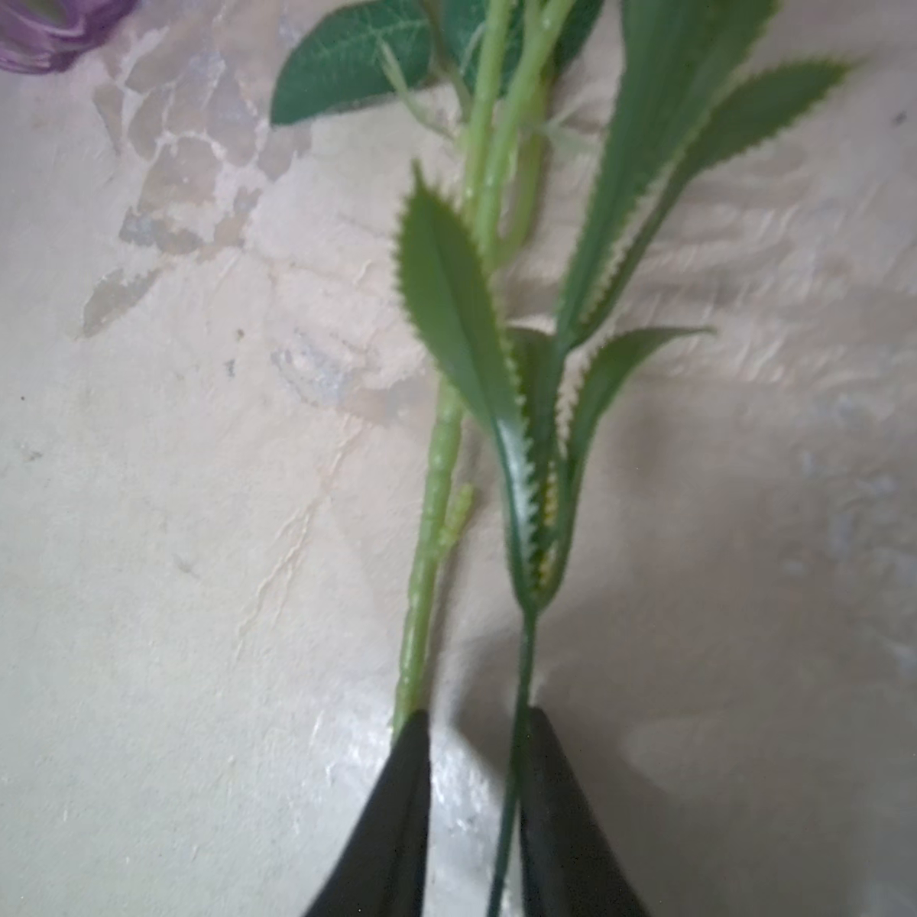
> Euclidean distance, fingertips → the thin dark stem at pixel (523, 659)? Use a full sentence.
Measured from the fingertips, the thin dark stem at pixel (523, 659) is 1.8 cm away.
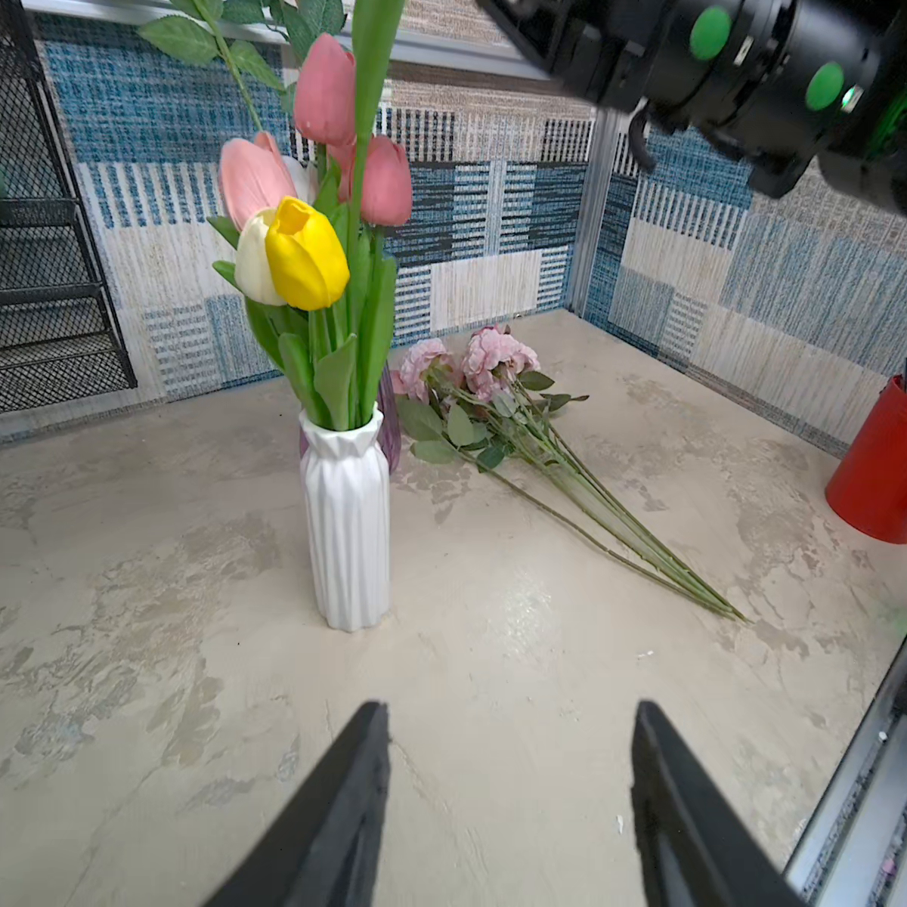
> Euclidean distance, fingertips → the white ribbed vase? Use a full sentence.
Measured from the fingertips, the white ribbed vase is 27.7 cm away.
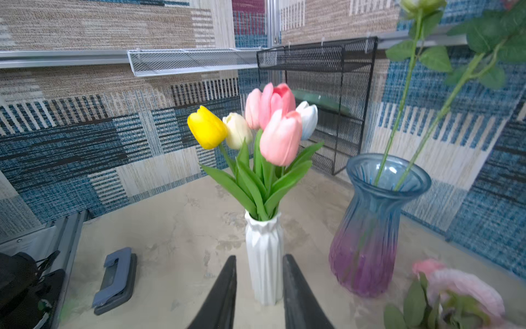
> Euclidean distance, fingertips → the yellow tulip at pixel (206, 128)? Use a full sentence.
Measured from the fingertips, the yellow tulip at pixel (206, 128) is 14.7 cm away.
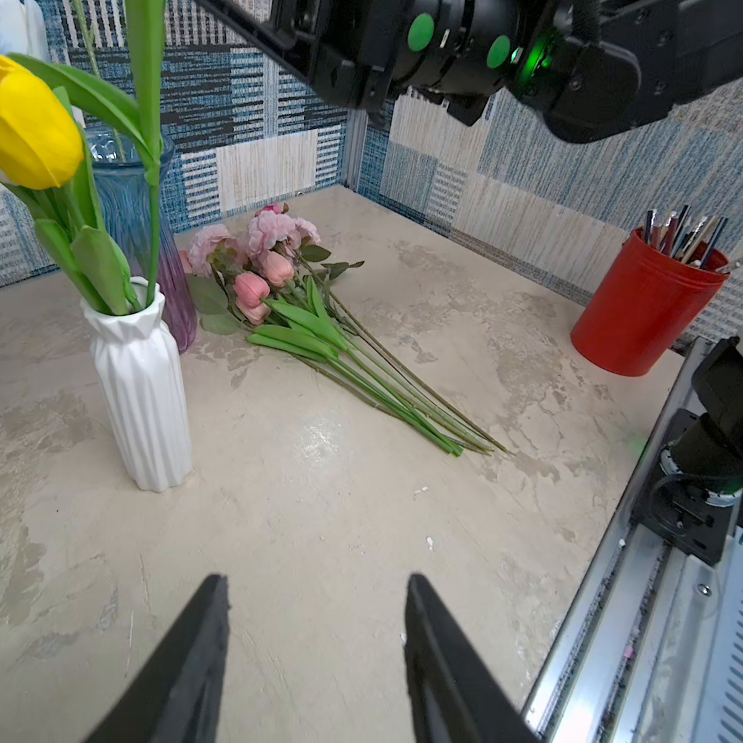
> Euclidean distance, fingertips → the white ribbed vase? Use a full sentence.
Measured from the fingertips, the white ribbed vase is 23.9 cm away.
